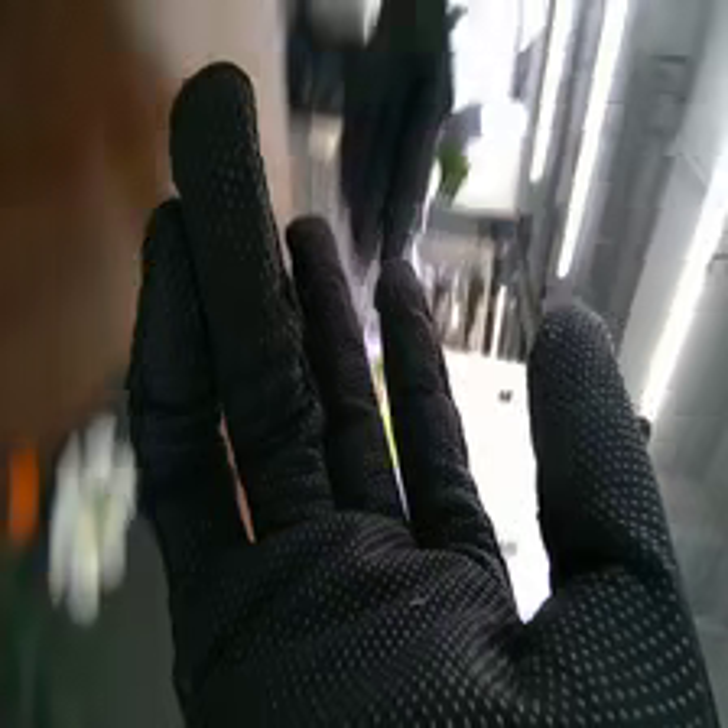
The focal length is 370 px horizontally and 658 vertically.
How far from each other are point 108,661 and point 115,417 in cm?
8.2

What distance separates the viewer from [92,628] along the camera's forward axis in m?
0.208

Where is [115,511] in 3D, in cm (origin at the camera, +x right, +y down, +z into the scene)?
(-15.3, 5.1, 22.0)

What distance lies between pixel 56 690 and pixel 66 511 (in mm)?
50

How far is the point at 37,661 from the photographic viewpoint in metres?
0.178

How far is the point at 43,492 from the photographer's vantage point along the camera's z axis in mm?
180

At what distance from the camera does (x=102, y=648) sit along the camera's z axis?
0.700ft

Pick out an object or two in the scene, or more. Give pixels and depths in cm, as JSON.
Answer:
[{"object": "white flower", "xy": [92, 518], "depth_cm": 20.6}]

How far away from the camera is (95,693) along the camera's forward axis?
0.208 metres

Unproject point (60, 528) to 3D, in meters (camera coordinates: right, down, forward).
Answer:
(-0.160, 0.049, 0.189)

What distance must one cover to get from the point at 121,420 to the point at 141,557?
57mm

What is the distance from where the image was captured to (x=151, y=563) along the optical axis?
25.1cm

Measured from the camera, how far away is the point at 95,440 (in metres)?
0.206

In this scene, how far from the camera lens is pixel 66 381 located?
18.8cm
